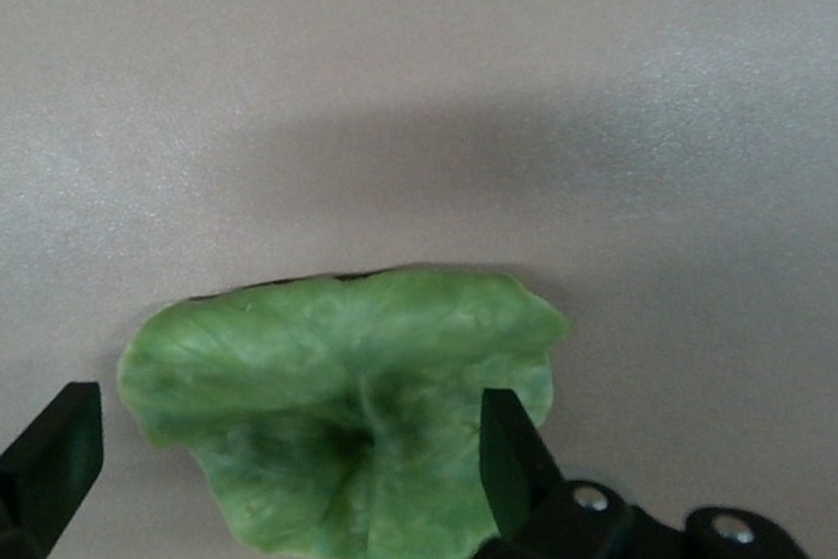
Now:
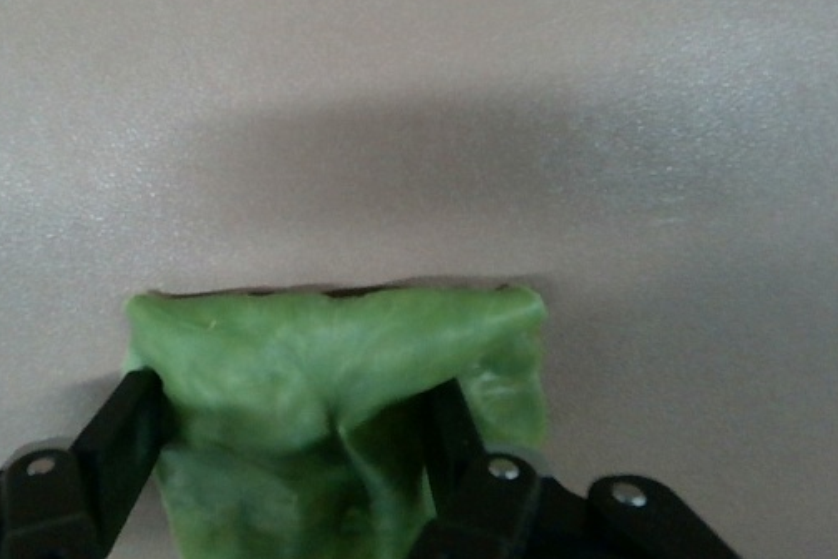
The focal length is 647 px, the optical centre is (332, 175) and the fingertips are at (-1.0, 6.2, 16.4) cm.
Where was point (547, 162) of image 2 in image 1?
[527, 167]
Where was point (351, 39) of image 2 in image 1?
[363, 63]
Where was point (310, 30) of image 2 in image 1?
[328, 57]
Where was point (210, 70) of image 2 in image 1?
[245, 91]
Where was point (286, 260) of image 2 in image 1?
[308, 249]
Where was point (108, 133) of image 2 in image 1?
[160, 143]
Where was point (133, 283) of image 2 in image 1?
[181, 268]
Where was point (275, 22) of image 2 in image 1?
[299, 50]
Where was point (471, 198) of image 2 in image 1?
[463, 198]
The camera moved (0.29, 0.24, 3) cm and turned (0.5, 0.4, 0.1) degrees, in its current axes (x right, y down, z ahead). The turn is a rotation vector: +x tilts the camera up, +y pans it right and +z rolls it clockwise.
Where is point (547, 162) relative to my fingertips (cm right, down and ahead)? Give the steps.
Same point in image 1: (527, 167)
Lens distortion: small
With the camera's turn undone = (527, 167) rotated by (-0.5, -0.4, -0.1) degrees = (522, 172)
Parallax in x = 522 - 547 = -25 px
Pixels from centre = 522 - 332 = 190 px
Depth = (focal length × move right - pixels from centre × move ahead) / parallax = (647 × 0.29 - 190 × 3) / (-25) = (187.63 - 570) / (-25) = -382.37 / (-25) = 15.3 cm
Right of the camera = (x - centre x) × depth / focal length = (547 - 332) × 15.3 / 647 = 5.1 cm
Down from the camera = (y - centre y) × depth / focal length = (162 - 175) × 15.3 / 647 = -0.3 cm
Offset = (right, down, depth) - fingertips = (5.1, -0.3, 15.3) - (-1.0, 6.2, 16.4) = (6.1, -6.5, -1.1) cm
Would the fingertips close on that exact spot? no
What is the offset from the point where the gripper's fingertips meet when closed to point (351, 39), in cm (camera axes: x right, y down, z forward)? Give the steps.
Same point in image 1: (363, 63)
Lens distortion: small
With the camera's turn undone = (363, 63) rotated by (-0.5, -0.4, -0.1) degrees = (358, 69)
Parallax in y = 69 - 39 = 30 px
Pixels from centre = 69 - 175 = -106 px
Depth = (focal length × move down - pixels from centre × move ahead) / parallax = (647 × 0.24 - (-106) × 3) / 30 = (155.28 - (-318)) / 30 = 473.28 / 30 = 15.8 cm
Right of the camera = (x - centre x) × depth / focal length = (351 - 332) × 15.8 / 647 = 0.5 cm
Down from the camera = (y - centre y) × depth / focal length = (39 - 175) × 15.8 / 647 = -3.3 cm
Offset = (right, down, depth) - fingertips = (0.5, -3.3, 15.8) - (-1.0, 6.2, 16.4) = (1.5, -9.5, -0.6) cm
Would the fingertips close on that exact spot? no
